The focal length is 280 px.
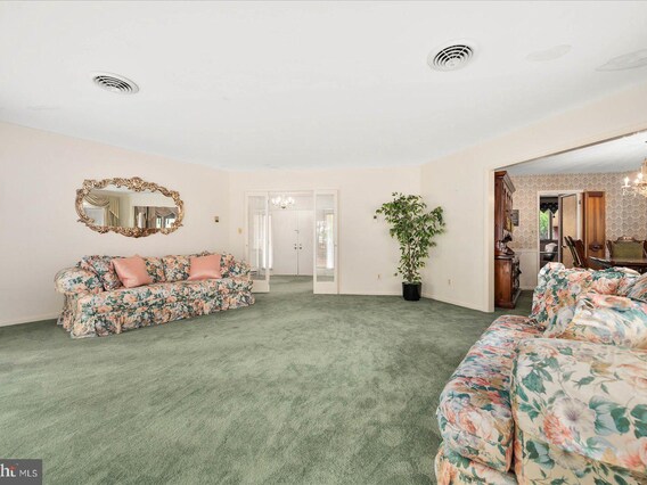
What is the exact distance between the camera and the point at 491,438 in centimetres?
92

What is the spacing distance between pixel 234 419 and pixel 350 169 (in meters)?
4.82

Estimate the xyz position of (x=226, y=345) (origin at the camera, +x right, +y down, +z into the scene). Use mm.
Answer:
(-1006, 1068, 2892)

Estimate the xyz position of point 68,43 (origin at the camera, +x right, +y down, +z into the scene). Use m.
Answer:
(-1.83, -1.43, 2.03)

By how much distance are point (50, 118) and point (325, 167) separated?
13.0 ft

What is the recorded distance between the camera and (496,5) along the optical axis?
5.36 ft

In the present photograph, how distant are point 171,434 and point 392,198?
192 inches

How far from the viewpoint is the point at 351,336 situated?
3109mm

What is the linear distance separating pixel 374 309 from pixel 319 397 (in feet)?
8.34

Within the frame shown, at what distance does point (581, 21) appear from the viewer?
1.75 m

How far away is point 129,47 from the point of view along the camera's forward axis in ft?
6.73

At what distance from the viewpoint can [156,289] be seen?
3679 mm

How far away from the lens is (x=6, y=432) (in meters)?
1.63

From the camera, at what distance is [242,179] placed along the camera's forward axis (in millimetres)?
5949

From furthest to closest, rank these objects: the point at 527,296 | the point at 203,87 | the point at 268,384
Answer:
1. the point at 527,296
2. the point at 203,87
3. the point at 268,384

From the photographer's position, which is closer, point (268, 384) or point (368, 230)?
point (268, 384)

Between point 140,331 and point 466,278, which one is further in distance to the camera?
point 466,278

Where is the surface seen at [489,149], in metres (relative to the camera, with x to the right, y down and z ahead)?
(2.37, -1.33, 3.91)

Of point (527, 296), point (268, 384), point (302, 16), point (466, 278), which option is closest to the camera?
point (302, 16)

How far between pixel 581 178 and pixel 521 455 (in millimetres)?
7139

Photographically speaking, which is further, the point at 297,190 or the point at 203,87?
the point at 297,190

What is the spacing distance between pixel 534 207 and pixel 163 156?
7.41 metres

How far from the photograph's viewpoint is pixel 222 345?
289 centimetres
